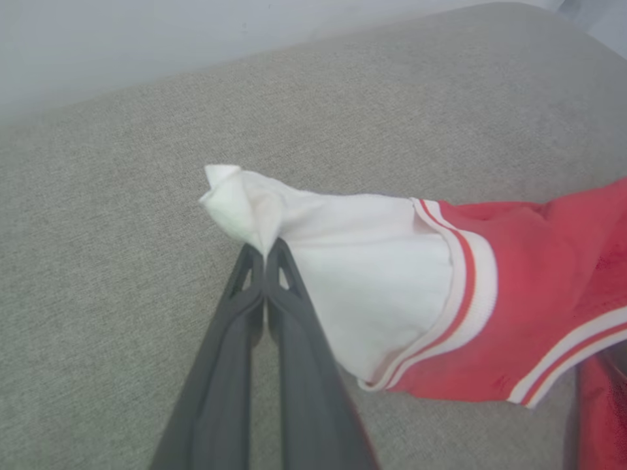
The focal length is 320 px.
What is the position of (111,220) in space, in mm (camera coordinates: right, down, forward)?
(-130, -9, 190)

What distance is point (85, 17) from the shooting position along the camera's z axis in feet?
1.01

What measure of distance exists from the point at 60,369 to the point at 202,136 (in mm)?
177

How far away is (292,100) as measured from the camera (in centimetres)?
27.6

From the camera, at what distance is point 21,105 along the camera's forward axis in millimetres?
334

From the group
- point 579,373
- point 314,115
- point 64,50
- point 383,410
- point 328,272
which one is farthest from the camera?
point 64,50

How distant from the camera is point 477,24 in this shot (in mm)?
419

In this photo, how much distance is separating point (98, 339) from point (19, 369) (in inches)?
1.59

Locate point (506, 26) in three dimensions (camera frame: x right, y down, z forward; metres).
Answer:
(0.256, -0.278, 0.430)

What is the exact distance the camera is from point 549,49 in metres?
0.41

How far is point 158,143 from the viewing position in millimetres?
228

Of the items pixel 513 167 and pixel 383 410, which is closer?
pixel 383 410

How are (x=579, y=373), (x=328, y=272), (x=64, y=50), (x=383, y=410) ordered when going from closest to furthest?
(x=328, y=272), (x=383, y=410), (x=579, y=373), (x=64, y=50)

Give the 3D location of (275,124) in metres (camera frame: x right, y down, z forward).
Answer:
(-0.032, -0.091, 0.256)

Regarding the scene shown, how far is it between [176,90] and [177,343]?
221mm

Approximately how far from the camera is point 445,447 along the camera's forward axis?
0.558 feet

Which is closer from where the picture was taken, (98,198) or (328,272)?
(328,272)

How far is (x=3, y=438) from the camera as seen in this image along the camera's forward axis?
0.13m

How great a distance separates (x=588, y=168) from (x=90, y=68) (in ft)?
1.77

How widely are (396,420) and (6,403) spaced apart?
195 millimetres

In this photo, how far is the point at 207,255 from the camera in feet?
0.62

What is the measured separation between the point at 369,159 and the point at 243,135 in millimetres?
100

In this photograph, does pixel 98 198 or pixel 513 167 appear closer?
pixel 98 198
